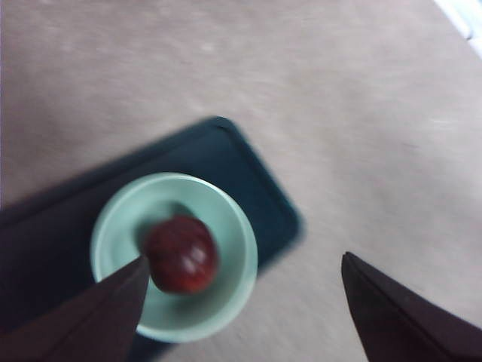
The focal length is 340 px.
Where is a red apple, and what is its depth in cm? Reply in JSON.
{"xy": [179, 246], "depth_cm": 26.2}
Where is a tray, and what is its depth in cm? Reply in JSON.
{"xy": [46, 230], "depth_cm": 28.5}
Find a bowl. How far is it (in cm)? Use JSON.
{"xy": [154, 197], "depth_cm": 29.5}
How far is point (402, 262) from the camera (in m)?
0.413
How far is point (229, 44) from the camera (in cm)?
43.9
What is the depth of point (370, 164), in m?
0.453
